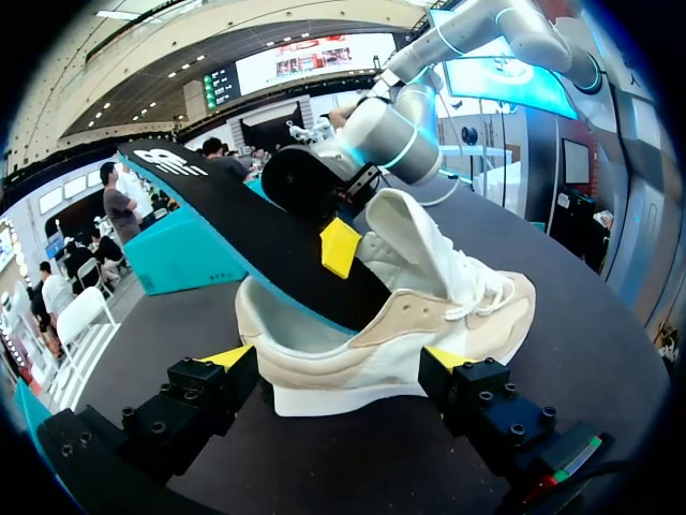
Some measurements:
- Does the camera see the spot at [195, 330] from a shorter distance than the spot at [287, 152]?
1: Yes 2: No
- 2: No
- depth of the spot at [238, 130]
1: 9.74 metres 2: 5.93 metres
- 2: 5.93 metres
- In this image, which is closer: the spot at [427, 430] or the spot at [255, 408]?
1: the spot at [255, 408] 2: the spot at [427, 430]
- 2: the spot at [427, 430]
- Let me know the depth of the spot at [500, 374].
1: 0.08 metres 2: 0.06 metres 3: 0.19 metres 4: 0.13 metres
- 2: 0.06 metres
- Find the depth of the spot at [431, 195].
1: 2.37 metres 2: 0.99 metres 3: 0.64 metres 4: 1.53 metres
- 3: 0.64 metres
